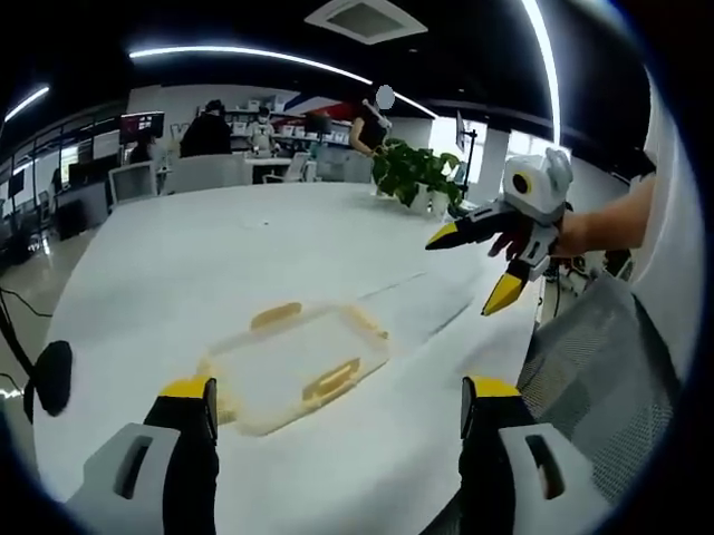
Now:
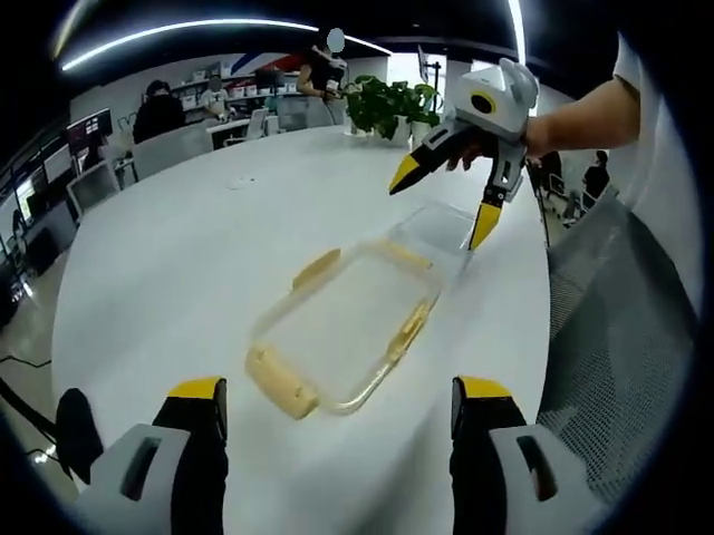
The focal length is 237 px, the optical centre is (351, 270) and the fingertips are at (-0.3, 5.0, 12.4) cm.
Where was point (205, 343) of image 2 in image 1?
[174, 348]
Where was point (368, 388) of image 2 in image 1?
[280, 422]
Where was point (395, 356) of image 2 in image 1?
[311, 403]
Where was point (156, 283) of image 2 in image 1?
[155, 289]
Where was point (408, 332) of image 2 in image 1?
[327, 386]
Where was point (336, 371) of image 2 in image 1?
[261, 400]
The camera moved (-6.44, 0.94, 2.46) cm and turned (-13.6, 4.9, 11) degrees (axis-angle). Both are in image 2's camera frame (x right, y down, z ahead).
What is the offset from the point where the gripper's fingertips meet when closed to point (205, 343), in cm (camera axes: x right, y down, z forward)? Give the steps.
Match in image 1: (174, 348)
Lens distortion: too large to triangulate
Depth by eye ≈ 17.4 cm
Right of the camera ≈ -12.9 cm
Down from the camera ≈ 6.5 cm
From the fingertips = (right, down, depth) - fingertips = (-12.9, 6.5, 17.4) - (-0.3, 5.0, 12.4) = (-12.6, 1.5, 5.0) cm
If I closed now, would that point be between the fingertips? no
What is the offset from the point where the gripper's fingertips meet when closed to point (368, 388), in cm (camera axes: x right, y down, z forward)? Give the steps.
Match in image 1: (280, 422)
Lens distortion: too large to triangulate
Depth by eye ≈ 15.7 cm
Right of the camera ≈ 1.3 cm
Down from the camera ≈ 8.6 cm
From the fingertips = (right, down, depth) - fingertips = (1.3, 8.6, 15.7) - (-0.3, 5.0, 12.4) = (1.6, 3.6, 3.3) cm
If I closed now, would that point be between the fingertips? no
